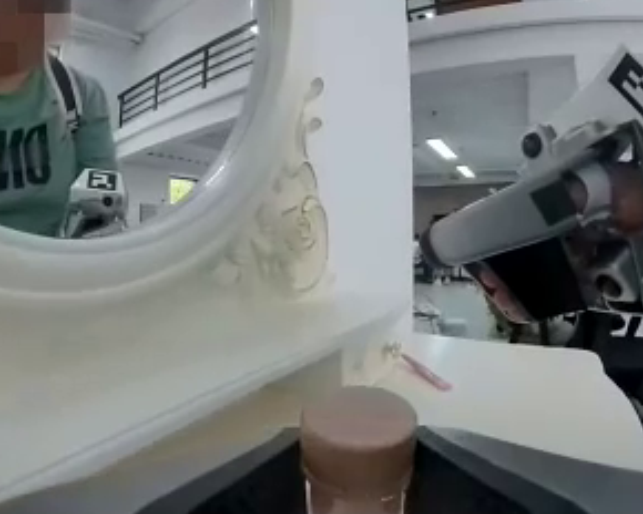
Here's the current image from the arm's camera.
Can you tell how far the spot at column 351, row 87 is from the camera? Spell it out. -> fifty-eight centimetres
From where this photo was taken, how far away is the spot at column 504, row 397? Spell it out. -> thirty-four centimetres
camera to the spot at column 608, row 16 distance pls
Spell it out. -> one hundred sixty-eight centimetres
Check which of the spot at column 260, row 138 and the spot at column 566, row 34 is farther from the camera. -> the spot at column 566, row 34
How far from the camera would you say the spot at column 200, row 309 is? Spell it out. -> thirty-two centimetres
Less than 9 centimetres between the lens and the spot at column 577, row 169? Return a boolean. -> false
